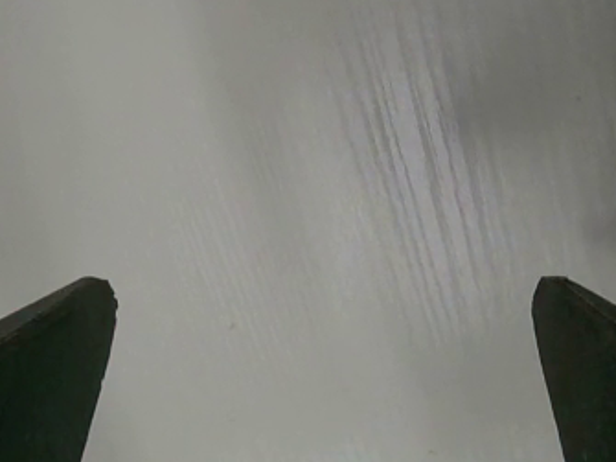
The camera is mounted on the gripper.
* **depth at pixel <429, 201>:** 0.182m
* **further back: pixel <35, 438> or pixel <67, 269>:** Pixel <67, 269>
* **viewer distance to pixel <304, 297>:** 0.222m
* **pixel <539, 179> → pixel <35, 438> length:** 0.114m
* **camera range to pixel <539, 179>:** 0.161m
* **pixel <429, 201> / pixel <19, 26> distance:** 0.171m
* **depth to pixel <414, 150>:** 0.179m
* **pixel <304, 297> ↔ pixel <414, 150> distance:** 0.065m
